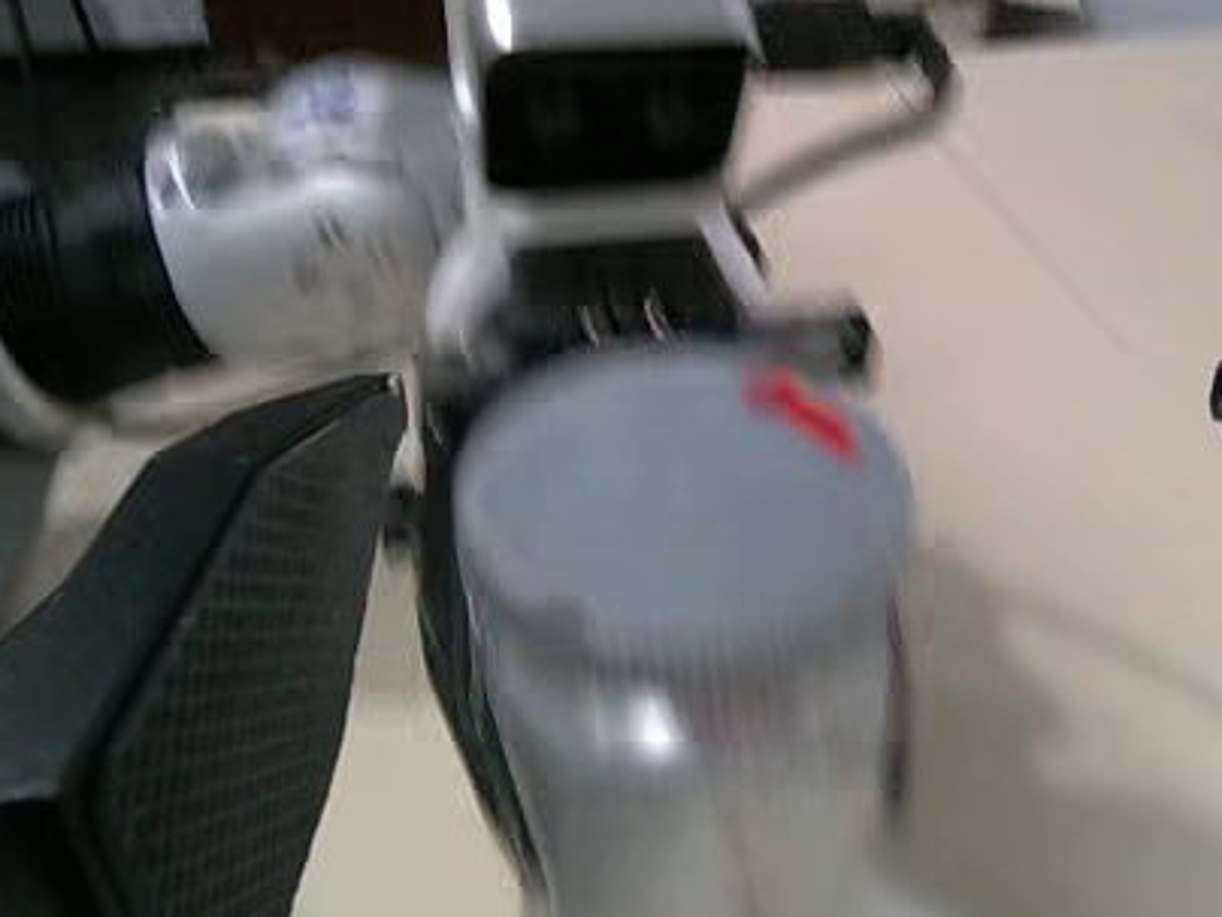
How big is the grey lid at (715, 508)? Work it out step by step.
Real span ≈ 4.6 cm
Opposite edges: (458, 508), (911, 508)
Apparent span = 911 − 458 = 453 px
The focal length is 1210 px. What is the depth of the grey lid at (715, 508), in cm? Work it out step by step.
Depth = focal length × real span ÷ apparent span = 1210 × 4.6 ÷ 453 = 12.3 cm
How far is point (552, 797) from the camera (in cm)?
11.3
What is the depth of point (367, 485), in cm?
9.2
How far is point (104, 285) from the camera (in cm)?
25.5
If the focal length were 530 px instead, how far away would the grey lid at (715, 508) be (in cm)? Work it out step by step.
Depth = focal length × real span ÷ apparent span = 530 × 4.6 ÷ 453 = 5.4 cm
